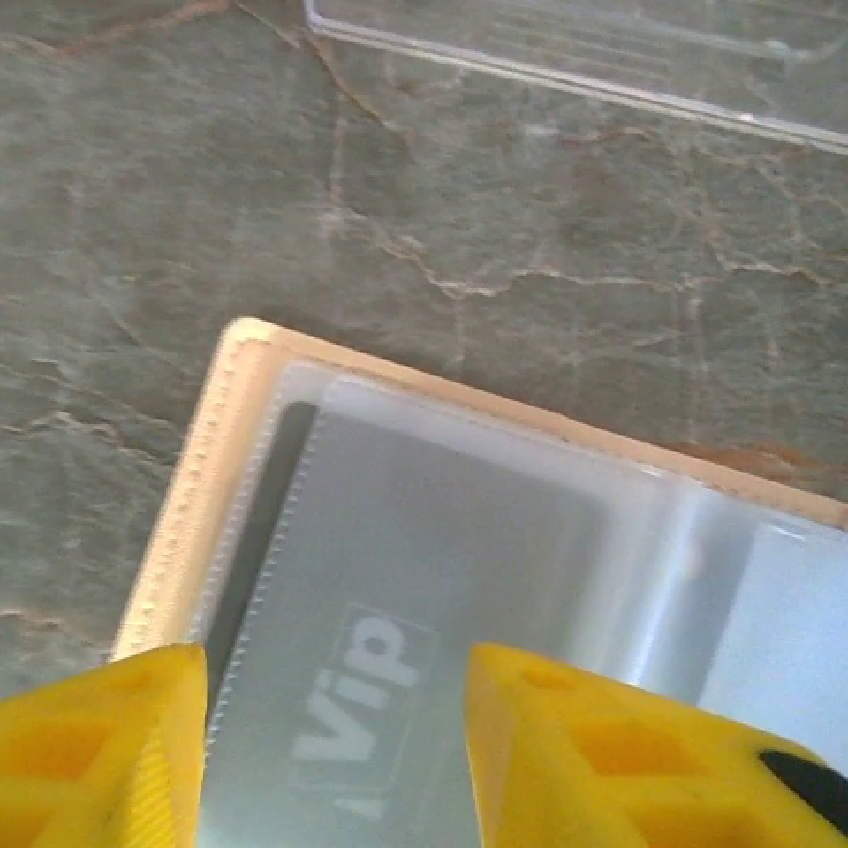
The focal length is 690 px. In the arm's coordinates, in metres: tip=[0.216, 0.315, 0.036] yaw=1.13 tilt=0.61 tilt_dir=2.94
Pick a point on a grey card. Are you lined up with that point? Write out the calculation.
Grey card: pixel (426, 592)
Spot straight below the gripper: (356, 652)
Offset right in the picture ≈ 0.011 m
Offset up in the picture ≈ 0.010 m
Picture right, in the arm's axes = (cos(yaw), sin(yaw)) = (cos(1.13), sin(1.13)) = (0.427, 0.904)
Picture up, in the arm's axes = (-sin(yaw), cos(yaw)) = (-0.904, 0.427)
Move = offset right × picture right + offset up × picture up = 0.011 × (0.427, 0.904) + 0.010 × (-0.904, 0.427) = (-0.004, 0.014) m
New position = tip + move = (0.216, 0.315) + (-0.004, 0.014) = (0.212, 0.329) m
Distance to move = √((-0.004)² + 0.014²) = 0.015 m
Lined up (within 0.02 m)? 0.015 < 0.02, so yes
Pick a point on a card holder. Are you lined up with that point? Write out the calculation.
Card holder: pixel (227, 463)
Spot straight below the gripper: (356, 652)
Offset right in the picture ≈ -0.023 m
Offset up in the picture ≈ 0.031 m
Picture right, in the arm's axes = (cos(yaw), sin(yaw)) = (cos(1.13), sin(1.13)) = (0.427, 0.904)
Picture up, in the arm's axes = (-sin(yaw), cos(yaw)) = (-0.904, 0.427)
Move = offset right × picture right + offset up × picture up = -0.023 × (0.427, 0.904) + 0.031 × (-0.904, 0.427) = (-0.038, -0.008) m
New position = tip + move = (0.216, 0.315) + (-0.038, -0.008) = (0.178, 0.307) m
Distance to move = √((-0.038)² + (-0.008)²) = 0.039 m
Lined up (within 0.02 m)? 0.039 ≥ 0.02, so no
